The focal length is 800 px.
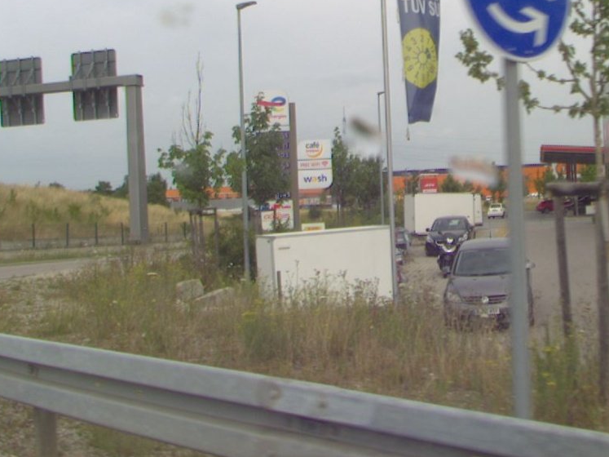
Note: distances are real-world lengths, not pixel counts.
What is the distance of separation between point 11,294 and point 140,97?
21.9m

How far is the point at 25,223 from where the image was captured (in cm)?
5750

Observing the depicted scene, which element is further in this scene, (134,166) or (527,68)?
(134,166)

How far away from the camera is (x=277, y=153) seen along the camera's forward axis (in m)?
26.1

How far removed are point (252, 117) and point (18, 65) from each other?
17.7 meters

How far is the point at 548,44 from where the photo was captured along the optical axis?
2.83 m

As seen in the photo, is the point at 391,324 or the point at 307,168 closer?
the point at 391,324

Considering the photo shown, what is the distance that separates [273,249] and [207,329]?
17.4 feet

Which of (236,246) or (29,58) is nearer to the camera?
(236,246)

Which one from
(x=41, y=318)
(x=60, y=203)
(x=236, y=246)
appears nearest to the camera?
(x=41, y=318)

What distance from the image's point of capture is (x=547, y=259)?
2727cm

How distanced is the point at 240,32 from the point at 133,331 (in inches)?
610

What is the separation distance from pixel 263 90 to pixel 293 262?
57.1 feet

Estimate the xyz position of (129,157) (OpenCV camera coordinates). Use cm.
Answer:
(-758, -300, 3565)

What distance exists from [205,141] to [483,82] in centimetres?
1518

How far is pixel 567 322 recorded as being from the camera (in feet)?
20.8

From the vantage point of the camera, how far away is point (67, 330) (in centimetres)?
992

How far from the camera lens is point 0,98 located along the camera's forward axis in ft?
125

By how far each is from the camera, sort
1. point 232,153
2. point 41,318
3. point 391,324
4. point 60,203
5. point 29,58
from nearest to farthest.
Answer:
1. point 391,324
2. point 41,318
3. point 232,153
4. point 29,58
5. point 60,203

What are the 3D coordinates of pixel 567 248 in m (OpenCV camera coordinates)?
(2.16, 0.16, 6.43)

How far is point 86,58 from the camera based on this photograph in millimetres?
37128

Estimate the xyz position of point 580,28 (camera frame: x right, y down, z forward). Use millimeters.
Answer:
(1108, -772, 3097)

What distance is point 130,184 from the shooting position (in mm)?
35563
